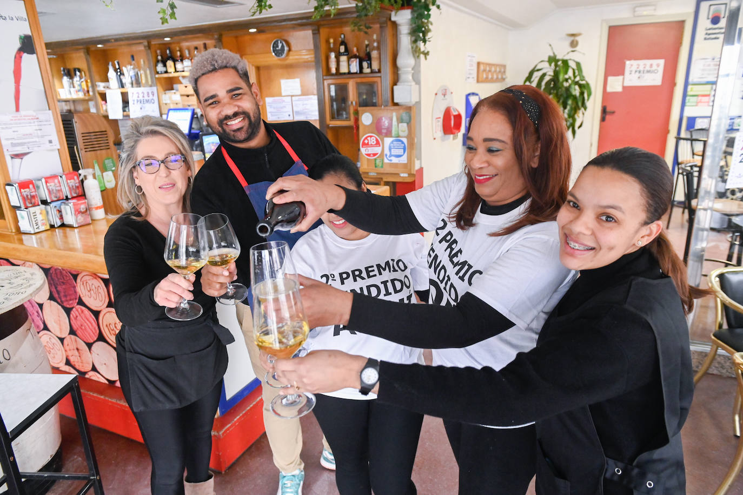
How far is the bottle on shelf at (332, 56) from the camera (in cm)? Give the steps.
Opposite edges: (332, 38), (332, 74)
Actual size ≈ 37.4 cm
Size in the image = 74 - 38 = 36 px
Focal length ≈ 460 px
Distance from the camera = focal length × actual size / size in the image = 460 × 37.4 / 36 = 477.9 cm
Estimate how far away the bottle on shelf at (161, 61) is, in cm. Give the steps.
Opposite edges: (158, 49), (161, 74)
Actual size ≈ 29.8 cm
Size in the image = √((161 - 158)² + (74 - 49)²) = 25 px
Distance from the camera = focal length × actual size / size in the image = 460 × 29.8 / 25 = 548.3 cm
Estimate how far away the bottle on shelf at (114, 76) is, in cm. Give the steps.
Opposite edges: (108, 62), (116, 89)
Actual size ≈ 35.5 cm
Size in the image = √((116 - 108)² + (89 - 62)²) = 28 px
Distance from the camera = focal length × actual size / size in the image = 460 × 35.5 / 28 = 583.2 cm
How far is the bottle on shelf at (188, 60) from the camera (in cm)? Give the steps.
Opposite edges: (187, 48), (187, 71)
Actual size ≈ 27.2 cm
Size in the image = 71 - 48 = 23 px
Distance from the camera = focal length × actual size / size in the image = 460 × 27.2 / 23 = 544.0 cm
